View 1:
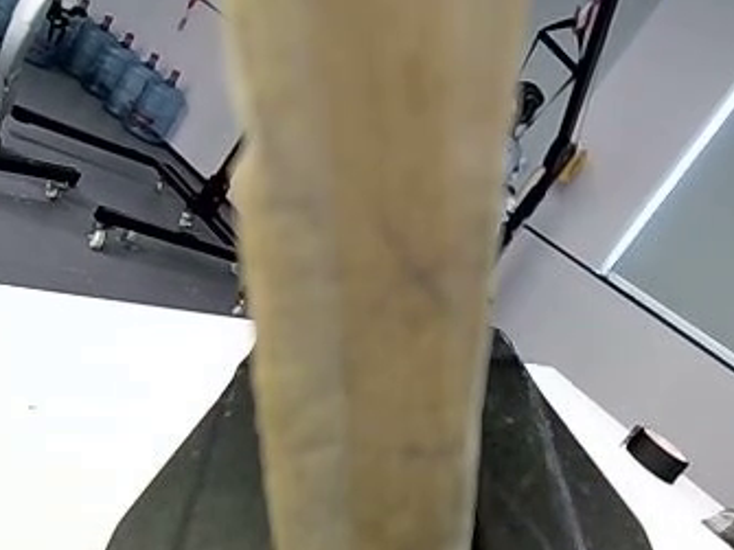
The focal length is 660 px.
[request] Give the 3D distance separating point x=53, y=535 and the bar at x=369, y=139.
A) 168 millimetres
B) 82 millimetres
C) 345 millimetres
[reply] C
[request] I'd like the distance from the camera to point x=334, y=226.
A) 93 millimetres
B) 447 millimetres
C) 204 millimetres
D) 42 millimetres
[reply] D
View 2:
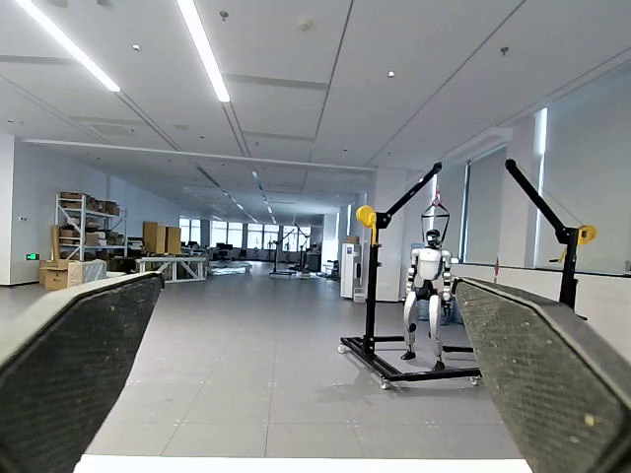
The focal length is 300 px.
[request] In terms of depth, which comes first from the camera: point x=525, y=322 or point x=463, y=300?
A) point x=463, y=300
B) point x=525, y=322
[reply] B
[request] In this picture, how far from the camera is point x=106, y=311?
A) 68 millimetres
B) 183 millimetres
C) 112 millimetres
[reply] A
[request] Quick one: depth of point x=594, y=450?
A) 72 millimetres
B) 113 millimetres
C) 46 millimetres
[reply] C
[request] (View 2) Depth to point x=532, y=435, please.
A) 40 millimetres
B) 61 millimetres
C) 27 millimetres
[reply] B
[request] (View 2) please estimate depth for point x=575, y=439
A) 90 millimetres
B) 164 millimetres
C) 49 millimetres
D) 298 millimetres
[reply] C
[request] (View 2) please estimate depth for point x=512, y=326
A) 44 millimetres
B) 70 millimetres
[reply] B
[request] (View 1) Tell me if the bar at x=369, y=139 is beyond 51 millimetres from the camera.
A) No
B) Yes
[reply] A
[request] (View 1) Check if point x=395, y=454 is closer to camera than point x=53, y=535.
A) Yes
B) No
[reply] A
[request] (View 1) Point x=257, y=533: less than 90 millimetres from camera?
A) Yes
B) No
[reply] A
